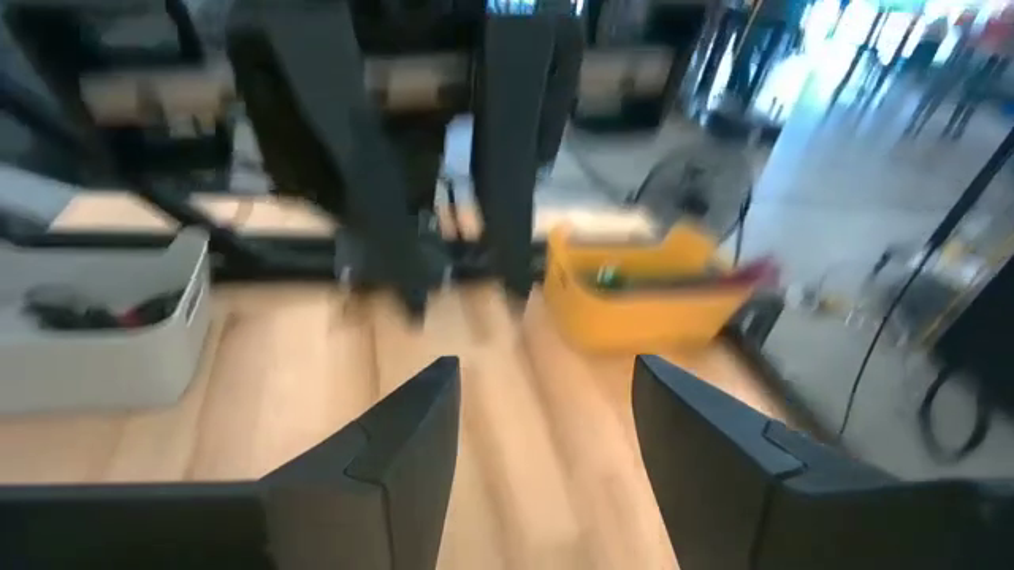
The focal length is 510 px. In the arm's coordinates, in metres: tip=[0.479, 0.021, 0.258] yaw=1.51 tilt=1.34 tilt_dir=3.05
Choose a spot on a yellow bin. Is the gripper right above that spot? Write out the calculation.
Yellow bin: at (645, 322)
Where the gripper would land: below the image
Error right in the image ≈ 0.166 m
Error up in the image ≈ 0.324 m
Image right, in the arm's axes = (cos(yaw), sin(yaw)) = (cos(1.51), sin(1.51)) = (0.061, 0.998)
Image up, in the arm's axes = (-sin(yaw), cos(yaw)) = (-0.998, 0.061)
Move = error right · image right + error up · image up = 0.166 · (0.061, 0.998) + 0.324 · (-0.998, 0.061) = (-0.313, 0.185) m
New position = tip + move = (0.479, 0.021) + (-0.313, 0.185) = (0.166, 0.206) m
Distance to move = √((-0.313)² + 0.185²) = 0.364 m
Lined up (within 0.02 m)? 0.364 ≥ 0.02, so no
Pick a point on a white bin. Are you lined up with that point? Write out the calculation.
White bin: at (72, 371)
Where the gripper would land: below the image
Error right in the image ≈ -0.275 m
Error up in the image ≈ 0.174 m
Image right, in the arm's axes = (cos(yaw), sin(yaw)) = (cos(1.51), sin(1.51)) = (0.061, 0.998)
Image up, in the arm's axes = (-sin(yaw), cos(yaw)) = (-0.998, 0.061)
Move = error right · image right + error up · image up = -0.275 · (0.061, 0.998) + 0.174 · (-0.998, 0.061) = (-0.190, -0.264) m
New position = tip + move = (0.479, 0.021) + (-0.190, -0.264) = (0.289, -0.243) m
Distance to move = √((-0.190)² + (-0.264)²) = 0.325 m
Lined up (within 0.02 m)? 0.325 ≥ 0.02, so no
